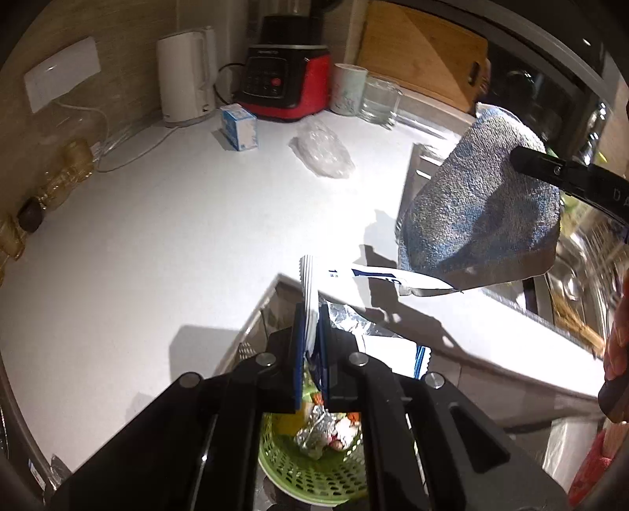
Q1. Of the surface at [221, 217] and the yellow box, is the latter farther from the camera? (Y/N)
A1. I can't spot any yellow box.

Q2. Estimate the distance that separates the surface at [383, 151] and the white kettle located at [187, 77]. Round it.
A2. Around 48cm.

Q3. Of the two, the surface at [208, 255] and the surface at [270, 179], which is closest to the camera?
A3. The surface at [208, 255].

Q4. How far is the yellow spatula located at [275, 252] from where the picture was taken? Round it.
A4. There isn't a yellow spatula in this view.

